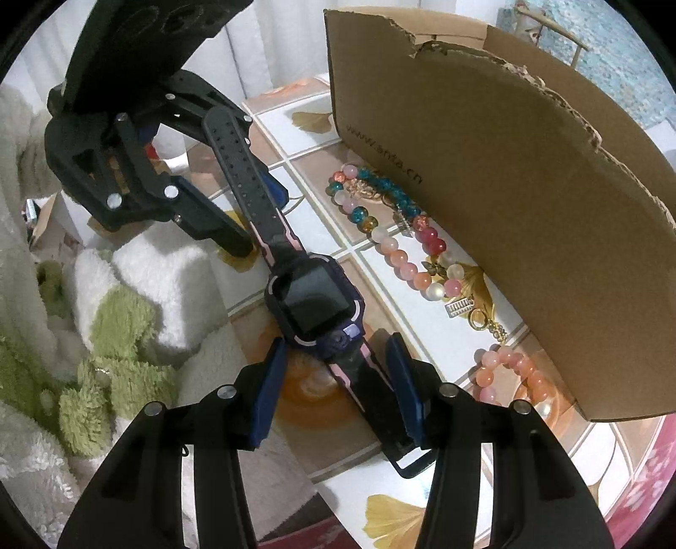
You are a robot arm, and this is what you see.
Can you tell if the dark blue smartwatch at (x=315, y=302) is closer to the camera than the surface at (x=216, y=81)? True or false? true
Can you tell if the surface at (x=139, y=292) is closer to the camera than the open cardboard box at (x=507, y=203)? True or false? false
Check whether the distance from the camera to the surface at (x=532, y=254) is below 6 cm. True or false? false
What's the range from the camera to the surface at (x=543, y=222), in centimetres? 8.3
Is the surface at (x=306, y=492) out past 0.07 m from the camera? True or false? true
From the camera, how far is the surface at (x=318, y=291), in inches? 4.8
